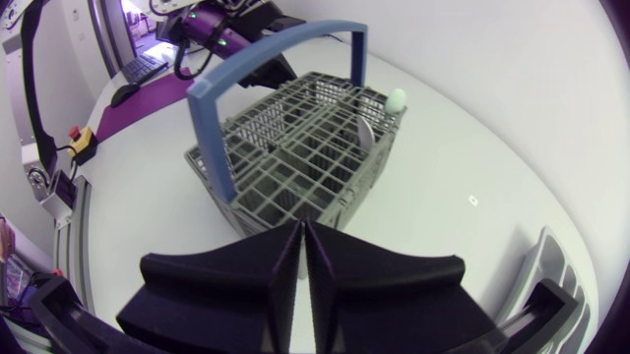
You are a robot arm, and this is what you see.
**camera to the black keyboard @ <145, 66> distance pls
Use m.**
0.687 m.

